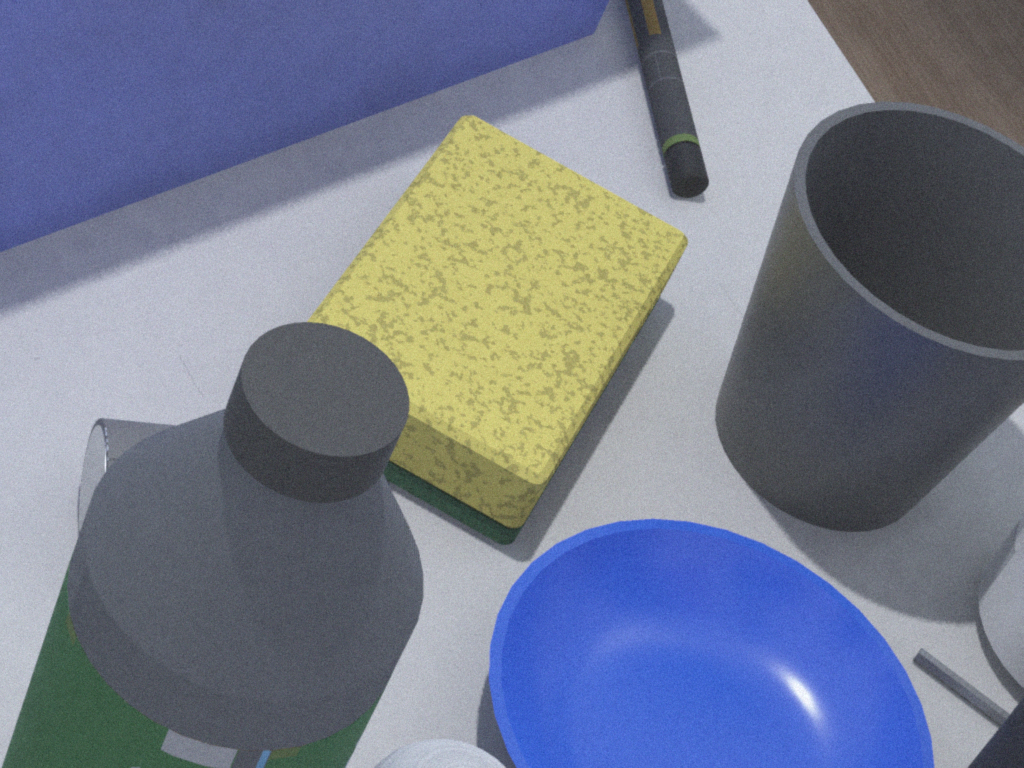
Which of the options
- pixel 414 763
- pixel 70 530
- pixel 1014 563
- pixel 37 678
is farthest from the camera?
pixel 1014 563

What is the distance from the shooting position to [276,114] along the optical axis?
71.7 centimetres

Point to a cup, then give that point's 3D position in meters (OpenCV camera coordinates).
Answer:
(852, 366), at (0.083, -0.004, 0.652)

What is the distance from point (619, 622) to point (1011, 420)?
0.161m

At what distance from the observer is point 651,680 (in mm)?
647

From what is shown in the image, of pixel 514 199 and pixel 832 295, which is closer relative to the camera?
pixel 832 295

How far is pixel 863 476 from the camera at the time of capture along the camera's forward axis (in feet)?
2.240

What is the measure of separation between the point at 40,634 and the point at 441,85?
0.233 m

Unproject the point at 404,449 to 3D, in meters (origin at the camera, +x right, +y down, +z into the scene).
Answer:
(-0.026, 0.016, 0.657)

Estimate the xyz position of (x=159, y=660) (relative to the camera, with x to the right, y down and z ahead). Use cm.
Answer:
(-6.2, 4.9, 47.3)

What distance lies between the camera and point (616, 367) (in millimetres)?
701

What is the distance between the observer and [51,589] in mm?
614

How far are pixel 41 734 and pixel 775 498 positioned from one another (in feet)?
0.816

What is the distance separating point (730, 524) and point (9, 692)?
19.9 centimetres

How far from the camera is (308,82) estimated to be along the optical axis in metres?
0.716

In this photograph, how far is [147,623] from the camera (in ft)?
1.552

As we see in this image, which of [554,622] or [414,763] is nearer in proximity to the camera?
[414,763]

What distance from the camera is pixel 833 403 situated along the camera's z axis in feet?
2.182
